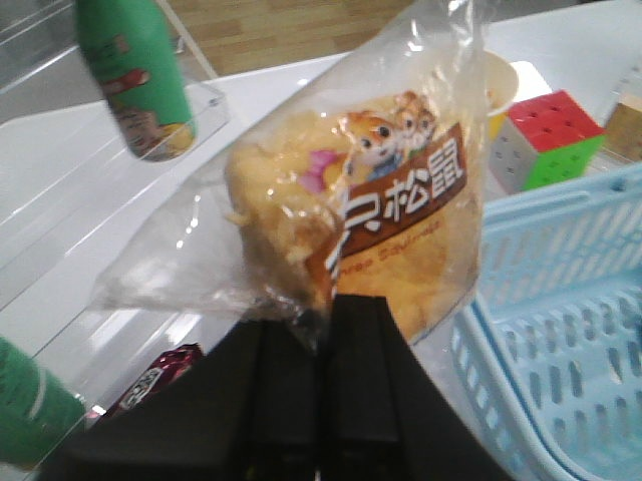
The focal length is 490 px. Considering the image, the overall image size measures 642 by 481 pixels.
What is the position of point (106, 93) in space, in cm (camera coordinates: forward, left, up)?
(38.1, 16.5, 9.6)

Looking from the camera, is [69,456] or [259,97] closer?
[69,456]

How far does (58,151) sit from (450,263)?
2.415 ft

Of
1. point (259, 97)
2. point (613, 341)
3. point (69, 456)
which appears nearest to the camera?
point (69, 456)

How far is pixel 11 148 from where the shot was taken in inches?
29.23

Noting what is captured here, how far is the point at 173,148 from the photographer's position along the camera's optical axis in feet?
1.40

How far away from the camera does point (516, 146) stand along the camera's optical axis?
1.918 ft

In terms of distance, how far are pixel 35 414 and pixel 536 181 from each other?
547mm

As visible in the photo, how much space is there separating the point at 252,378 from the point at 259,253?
0.03 m

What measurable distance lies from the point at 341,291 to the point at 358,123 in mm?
43

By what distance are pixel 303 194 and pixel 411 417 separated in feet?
0.16

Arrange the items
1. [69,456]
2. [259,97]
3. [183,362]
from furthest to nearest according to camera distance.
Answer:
[259,97] > [183,362] > [69,456]

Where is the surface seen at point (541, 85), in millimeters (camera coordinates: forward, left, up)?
(756, -335, 203)

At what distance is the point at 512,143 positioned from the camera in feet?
1.93

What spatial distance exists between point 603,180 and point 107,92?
1.323ft

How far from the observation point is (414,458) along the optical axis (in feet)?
0.22

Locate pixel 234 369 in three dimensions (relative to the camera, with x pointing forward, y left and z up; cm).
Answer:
(8.3, 1.5, -2.6)

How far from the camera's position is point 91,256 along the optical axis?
617 millimetres

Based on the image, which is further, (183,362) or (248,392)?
(183,362)

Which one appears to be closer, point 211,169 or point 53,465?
point 53,465

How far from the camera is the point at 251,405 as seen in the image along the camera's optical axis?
78 mm

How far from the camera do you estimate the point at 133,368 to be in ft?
1.55

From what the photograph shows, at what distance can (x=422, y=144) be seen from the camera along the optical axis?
12.7 centimetres
